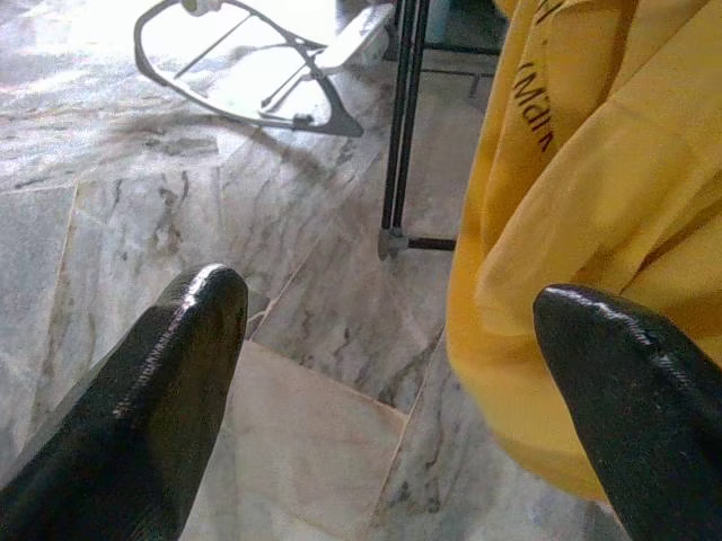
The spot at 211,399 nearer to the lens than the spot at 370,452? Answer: yes
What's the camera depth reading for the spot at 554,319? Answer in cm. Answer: 9.5 cm
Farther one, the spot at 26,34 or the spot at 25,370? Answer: the spot at 26,34
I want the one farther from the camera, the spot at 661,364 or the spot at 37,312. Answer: the spot at 37,312
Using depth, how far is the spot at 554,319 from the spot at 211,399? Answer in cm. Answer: 7.0 cm
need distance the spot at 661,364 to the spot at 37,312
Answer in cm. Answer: 94.8 cm
